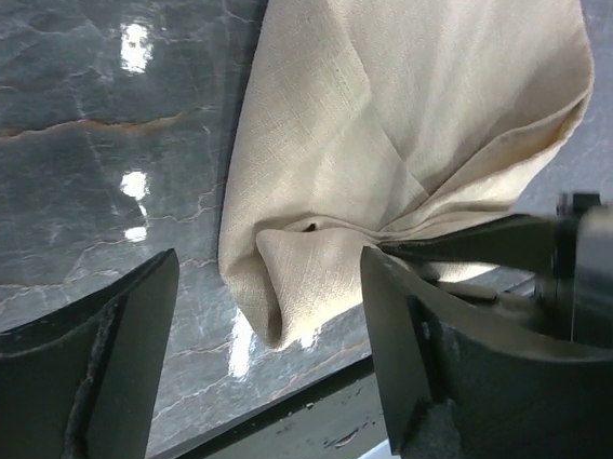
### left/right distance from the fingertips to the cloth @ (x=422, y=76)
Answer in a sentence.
It's 0.075 metres to the right.

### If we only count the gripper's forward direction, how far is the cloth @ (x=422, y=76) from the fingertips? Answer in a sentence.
I'd say 0.101 metres.

